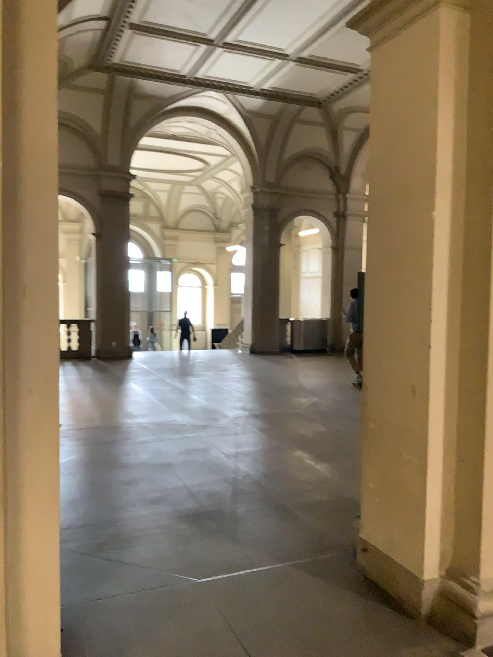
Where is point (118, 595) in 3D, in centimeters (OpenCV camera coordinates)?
(-68, 147, 295)

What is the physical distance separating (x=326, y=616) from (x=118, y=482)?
242cm

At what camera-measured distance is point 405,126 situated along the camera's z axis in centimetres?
284

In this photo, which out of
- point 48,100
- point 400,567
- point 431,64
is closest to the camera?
point 48,100

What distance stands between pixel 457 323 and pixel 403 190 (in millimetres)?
744

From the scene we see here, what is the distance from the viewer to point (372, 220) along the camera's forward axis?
311 cm

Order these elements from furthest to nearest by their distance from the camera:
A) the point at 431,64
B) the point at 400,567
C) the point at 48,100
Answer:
the point at 400,567 → the point at 431,64 → the point at 48,100

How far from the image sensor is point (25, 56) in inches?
75.7

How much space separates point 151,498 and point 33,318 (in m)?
2.76

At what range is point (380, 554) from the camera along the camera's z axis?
305 cm

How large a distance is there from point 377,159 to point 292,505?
104 inches

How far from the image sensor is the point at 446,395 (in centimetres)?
278

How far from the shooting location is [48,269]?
1.99 meters

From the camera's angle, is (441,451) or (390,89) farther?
(390,89)

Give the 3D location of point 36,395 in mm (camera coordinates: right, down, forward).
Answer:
(-761, 269, 1998)

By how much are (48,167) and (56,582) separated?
5.16 feet

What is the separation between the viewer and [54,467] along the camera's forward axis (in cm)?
202

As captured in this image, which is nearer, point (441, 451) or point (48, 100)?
point (48, 100)

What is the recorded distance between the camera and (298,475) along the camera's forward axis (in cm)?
495

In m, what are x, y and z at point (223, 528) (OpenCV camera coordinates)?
(-0.15, 1.44, 3.81)

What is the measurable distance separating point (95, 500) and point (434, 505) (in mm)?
2651

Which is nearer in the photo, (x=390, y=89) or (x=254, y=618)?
(x=254, y=618)

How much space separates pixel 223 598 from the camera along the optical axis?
116 inches
